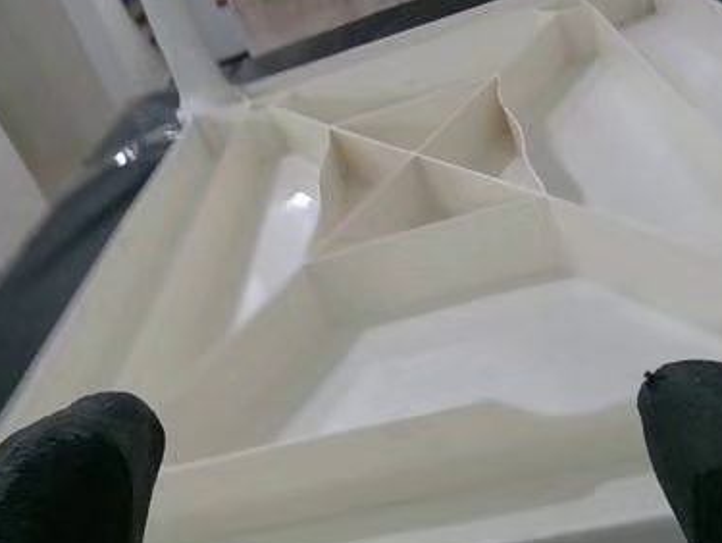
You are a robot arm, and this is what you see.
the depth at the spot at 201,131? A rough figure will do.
About 0.57 metres.
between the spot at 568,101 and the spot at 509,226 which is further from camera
The spot at 568,101 sits farther back.
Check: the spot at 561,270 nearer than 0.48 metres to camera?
yes
